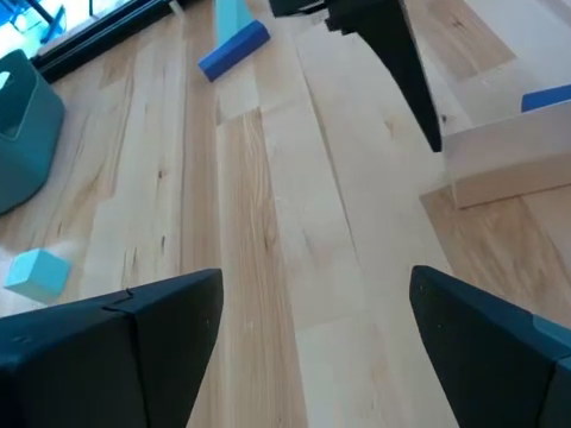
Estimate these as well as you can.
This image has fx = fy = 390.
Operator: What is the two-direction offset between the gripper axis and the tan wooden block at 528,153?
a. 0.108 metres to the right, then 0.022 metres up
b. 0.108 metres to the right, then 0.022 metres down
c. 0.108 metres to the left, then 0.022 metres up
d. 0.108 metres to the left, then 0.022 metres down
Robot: a
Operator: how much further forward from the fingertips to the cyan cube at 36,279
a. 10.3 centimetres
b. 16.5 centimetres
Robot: b
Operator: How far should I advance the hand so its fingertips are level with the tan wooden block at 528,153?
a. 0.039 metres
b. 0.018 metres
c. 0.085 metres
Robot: c
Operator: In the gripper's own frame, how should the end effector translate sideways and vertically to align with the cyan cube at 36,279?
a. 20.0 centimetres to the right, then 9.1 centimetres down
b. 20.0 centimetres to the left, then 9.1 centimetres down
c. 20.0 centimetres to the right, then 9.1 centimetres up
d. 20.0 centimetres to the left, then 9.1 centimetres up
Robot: b
